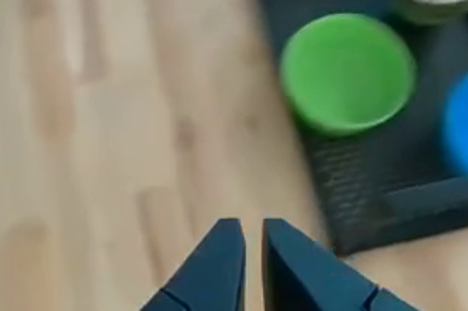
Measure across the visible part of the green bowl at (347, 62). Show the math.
Real span ≈ 11.4 cm
Opposite edges: (321, 19), (373, 124)
Span in pixels = √((373 - 321)² + (124 - 19)²) = 117 px
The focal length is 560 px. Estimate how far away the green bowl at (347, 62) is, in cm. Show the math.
Depth = focal length · real span / span in pixels = 560 · 11.4 / 117 = 54.6 cm
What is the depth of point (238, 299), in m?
0.07
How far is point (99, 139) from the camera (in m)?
0.56
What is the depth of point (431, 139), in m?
0.55
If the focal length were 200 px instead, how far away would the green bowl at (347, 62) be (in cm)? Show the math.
Depth = focal length · real span / span in pixels = 200 · 11.4 / 117 = 19.5 cm
